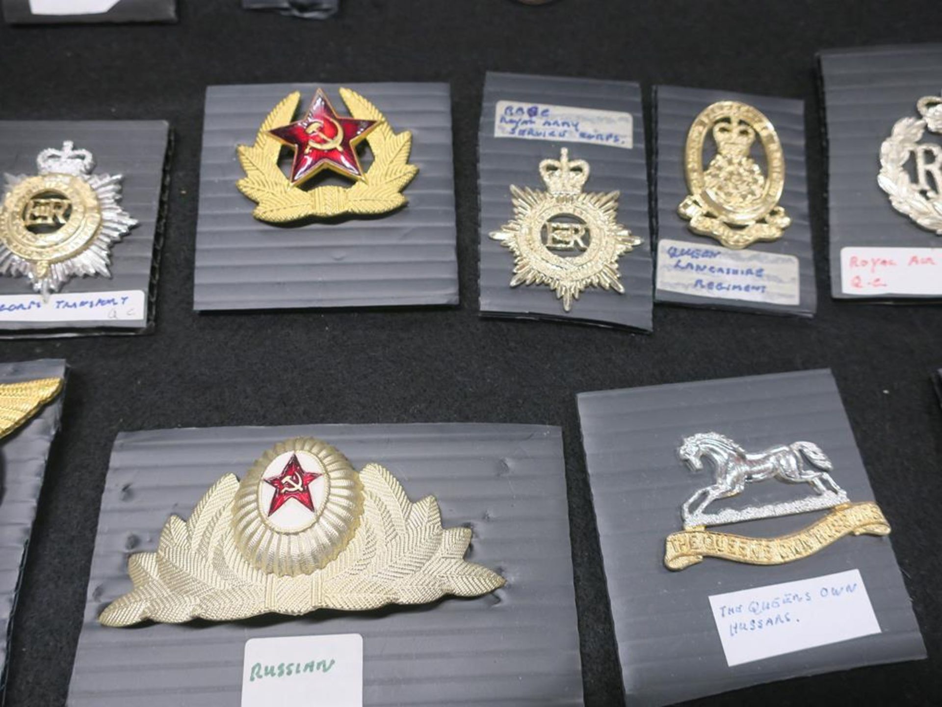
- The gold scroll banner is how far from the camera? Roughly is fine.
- 24 centimetres
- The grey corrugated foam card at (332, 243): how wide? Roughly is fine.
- 6 centimetres
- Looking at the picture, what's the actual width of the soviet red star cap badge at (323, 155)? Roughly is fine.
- 4 centimetres
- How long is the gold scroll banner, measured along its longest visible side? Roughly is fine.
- 5 centimetres
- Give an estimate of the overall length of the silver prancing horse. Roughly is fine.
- 4 centimetres
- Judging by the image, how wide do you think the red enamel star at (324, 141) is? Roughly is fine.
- 3 centimetres
